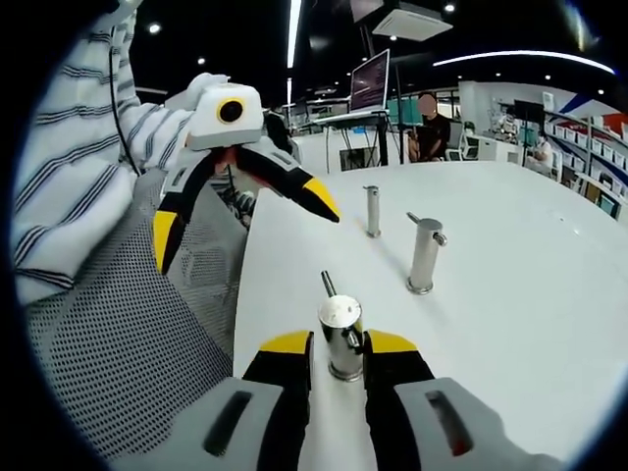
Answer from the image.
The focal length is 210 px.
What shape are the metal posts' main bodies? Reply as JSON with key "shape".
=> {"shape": "cylinder"}
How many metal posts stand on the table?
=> Three
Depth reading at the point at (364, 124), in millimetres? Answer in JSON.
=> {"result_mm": 686}
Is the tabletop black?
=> No, it's white
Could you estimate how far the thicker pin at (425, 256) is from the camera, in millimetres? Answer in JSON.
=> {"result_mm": 149}
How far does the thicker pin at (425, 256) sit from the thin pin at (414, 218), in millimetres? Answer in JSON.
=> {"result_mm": 34}
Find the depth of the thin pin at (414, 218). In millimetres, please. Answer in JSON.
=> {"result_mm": 162}
